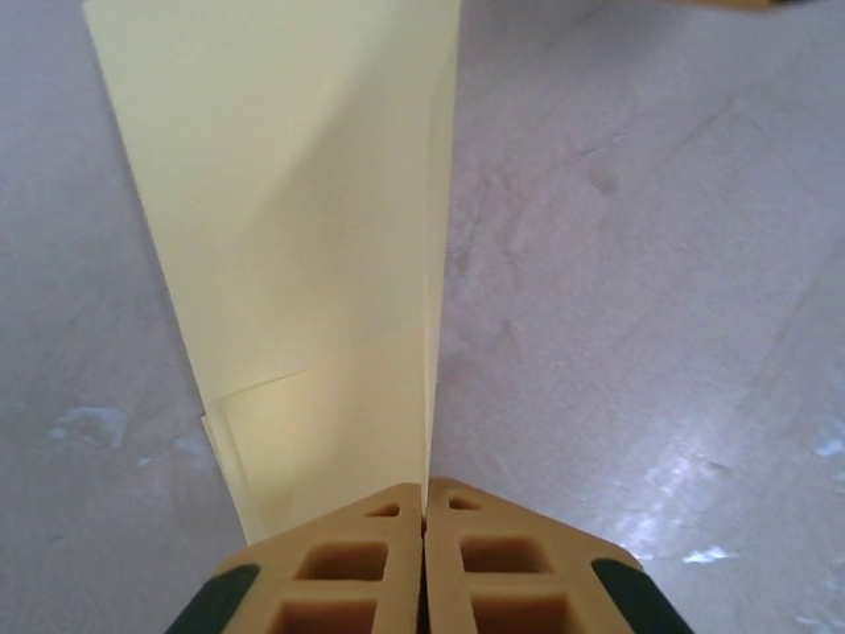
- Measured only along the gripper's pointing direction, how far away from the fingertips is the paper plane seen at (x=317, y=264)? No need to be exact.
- roughly 4 cm
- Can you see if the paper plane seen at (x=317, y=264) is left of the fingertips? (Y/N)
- Y
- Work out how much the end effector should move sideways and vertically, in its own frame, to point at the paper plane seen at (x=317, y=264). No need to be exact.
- left: 2 cm, then up: 3 cm
